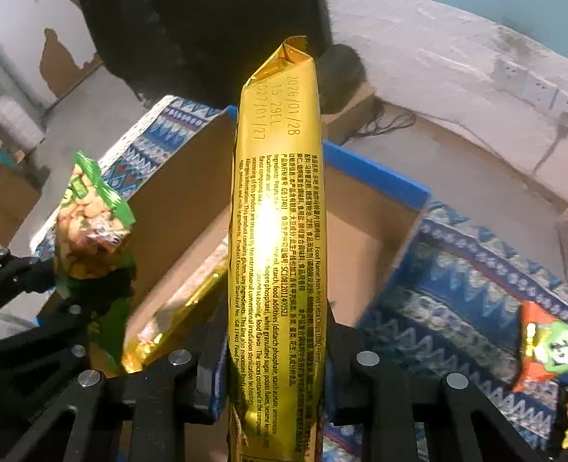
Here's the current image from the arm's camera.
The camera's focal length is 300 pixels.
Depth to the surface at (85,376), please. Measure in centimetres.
6.3

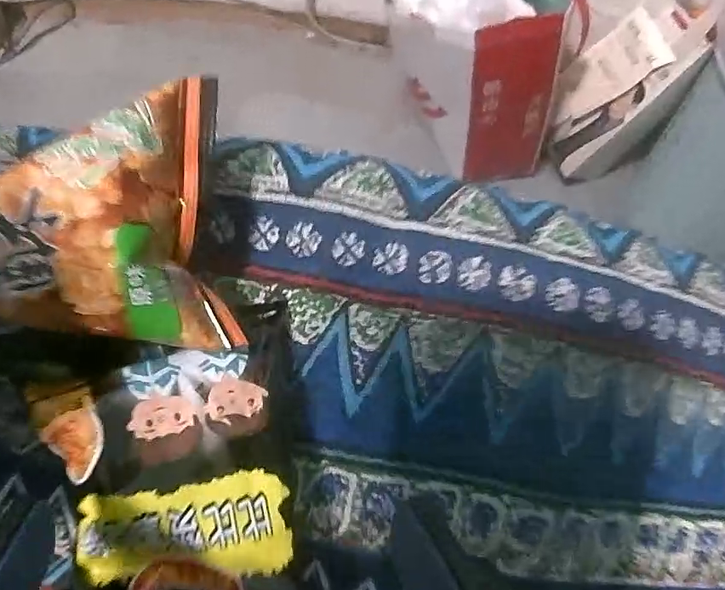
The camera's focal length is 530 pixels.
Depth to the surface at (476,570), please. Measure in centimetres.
8.3

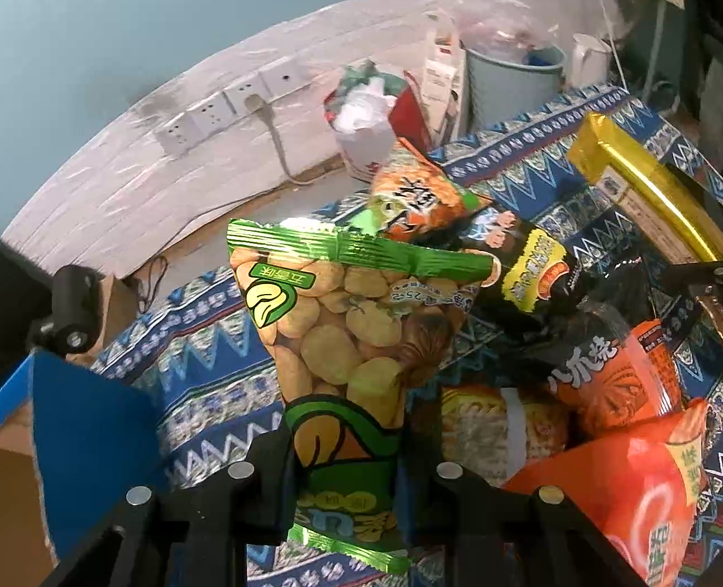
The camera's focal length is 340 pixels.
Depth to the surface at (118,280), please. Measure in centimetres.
76.4

